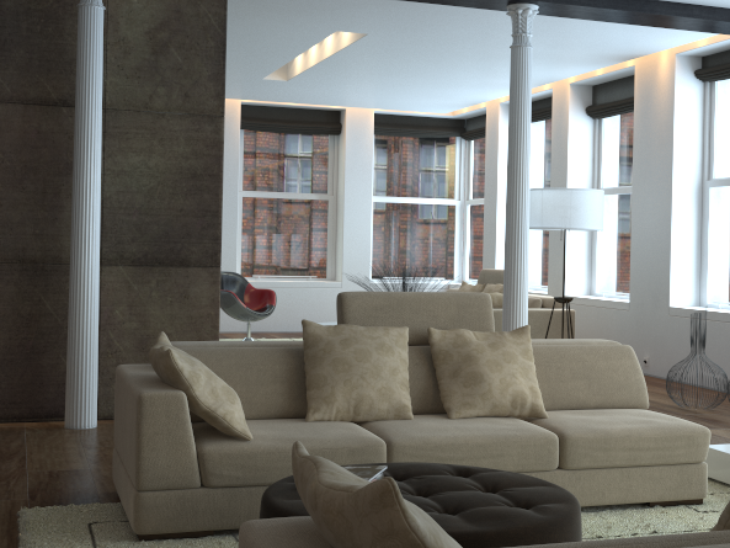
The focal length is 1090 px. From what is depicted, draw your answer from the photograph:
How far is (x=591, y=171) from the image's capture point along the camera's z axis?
11961mm

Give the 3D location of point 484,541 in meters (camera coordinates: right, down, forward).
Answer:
(0.34, 0.76, 3.12)

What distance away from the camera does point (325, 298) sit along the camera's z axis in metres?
14.6

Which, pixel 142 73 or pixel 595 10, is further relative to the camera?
pixel 595 10

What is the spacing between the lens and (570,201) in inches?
381

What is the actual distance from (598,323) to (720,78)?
284 centimetres

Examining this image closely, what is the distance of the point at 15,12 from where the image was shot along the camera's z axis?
22.6 ft

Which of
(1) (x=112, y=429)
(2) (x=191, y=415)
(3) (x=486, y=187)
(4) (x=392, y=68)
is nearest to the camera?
(2) (x=191, y=415)

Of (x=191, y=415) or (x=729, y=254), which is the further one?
(x=729, y=254)

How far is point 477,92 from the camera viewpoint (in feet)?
41.8

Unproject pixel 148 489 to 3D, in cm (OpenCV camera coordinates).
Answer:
(-82, 82, 420)

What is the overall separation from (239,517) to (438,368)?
1265 millimetres

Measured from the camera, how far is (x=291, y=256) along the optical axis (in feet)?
48.5

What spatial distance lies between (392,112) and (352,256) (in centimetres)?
205

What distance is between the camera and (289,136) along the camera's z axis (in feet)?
48.4

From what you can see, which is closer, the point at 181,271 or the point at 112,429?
the point at 112,429

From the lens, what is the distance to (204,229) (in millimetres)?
7292

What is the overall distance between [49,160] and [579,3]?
375cm

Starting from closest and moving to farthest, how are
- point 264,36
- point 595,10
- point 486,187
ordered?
point 595,10, point 264,36, point 486,187

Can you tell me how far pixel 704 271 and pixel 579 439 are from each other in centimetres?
574

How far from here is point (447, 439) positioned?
15.0 feet

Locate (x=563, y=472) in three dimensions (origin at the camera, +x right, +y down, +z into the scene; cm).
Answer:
(86, 86, 473)

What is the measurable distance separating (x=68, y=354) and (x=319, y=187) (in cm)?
835
